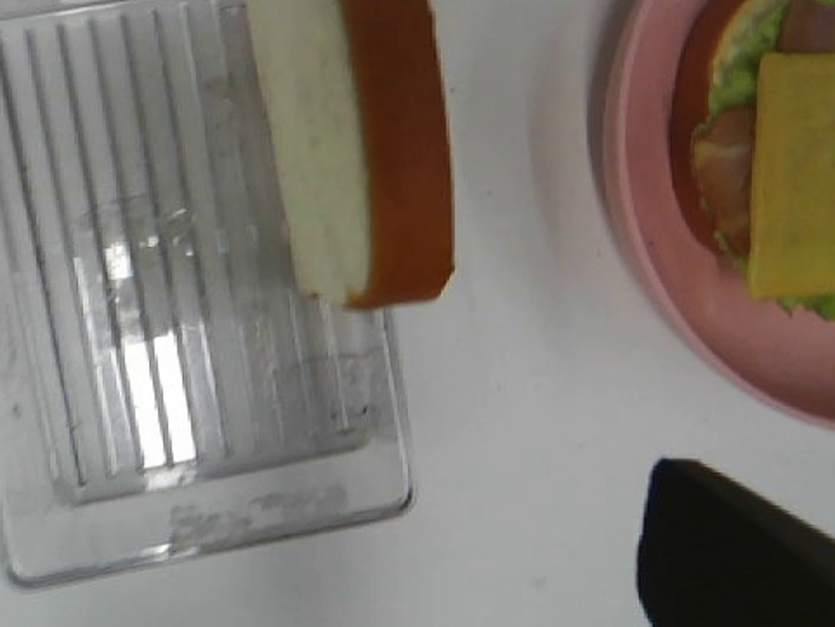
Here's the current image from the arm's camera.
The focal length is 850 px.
The plate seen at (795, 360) lies ahead of the gripper tips, along the gripper axis, by 7.5 in.
Aligning the TCP with the bread slice seen at (337, 7) requires a shift to the right.
The axial distance from the jaws to the bread slice seen at (337, 7) is 3.7 in.
Measured left/right from the fingertips, the plate sits 7.5 in right.
